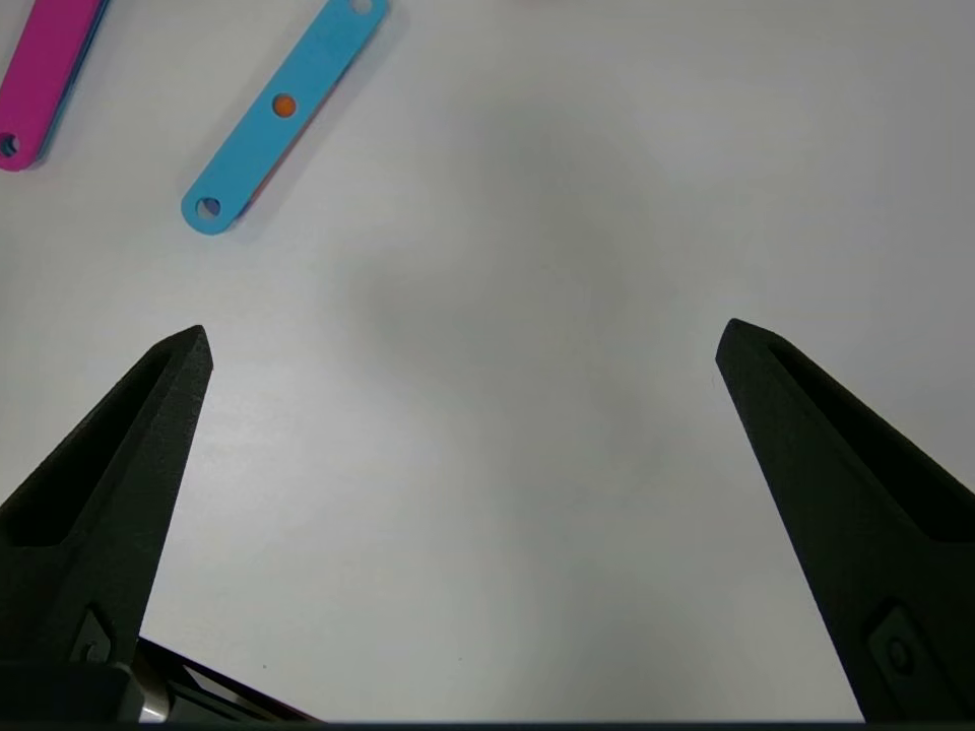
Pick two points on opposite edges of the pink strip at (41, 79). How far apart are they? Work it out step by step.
Actual size: about 2.2 cm
Opposite edges: (9, 66), (65, 89)
Size in pixels = sqrt((65 - 9)^2 + (89 - 66)^2) = 61 px
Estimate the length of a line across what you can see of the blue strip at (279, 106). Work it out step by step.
Actual size: about 2.0 cm
Opposite edges: (262, 93), (304, 124)
Size in pixels = sqrt((304 - 262)^2 + (124 - 93)^2) = 52 px
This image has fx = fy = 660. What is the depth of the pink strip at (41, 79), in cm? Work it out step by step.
Depth = focal length * actual size / size in pixels = 660 * 2.2 / 61 = 23.8 cm
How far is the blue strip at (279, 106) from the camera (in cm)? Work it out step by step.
Depth = focal length * actual size / size in pixels = 660 * 2.0 / 52 = 25.4 cm
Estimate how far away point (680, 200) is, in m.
0.289
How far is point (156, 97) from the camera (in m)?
0.265
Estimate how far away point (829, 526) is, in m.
0.095
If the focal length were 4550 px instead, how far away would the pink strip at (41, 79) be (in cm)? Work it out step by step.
Depth = focal length * actual size / size in pixels = 4550 * 2.2 / 61 = 164.1 cm
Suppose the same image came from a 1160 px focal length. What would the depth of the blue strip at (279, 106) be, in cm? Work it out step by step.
Depth = focal length * actual size / size in pixels = 1160 * 2.0 / 52 = 44.6 cm
